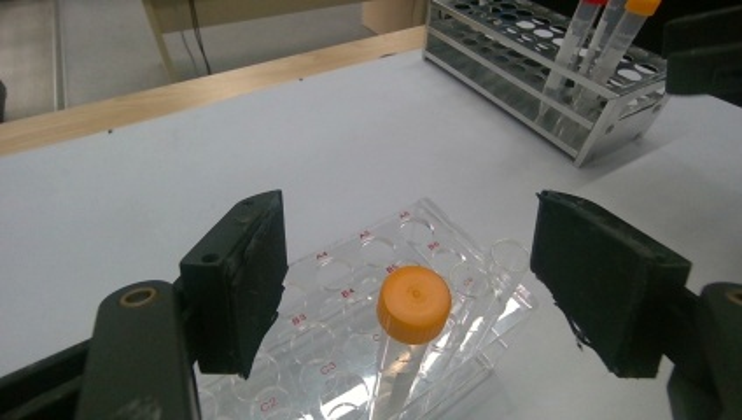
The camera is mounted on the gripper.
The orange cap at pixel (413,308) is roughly 2 cm across.
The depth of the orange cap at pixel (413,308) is 11 cm.
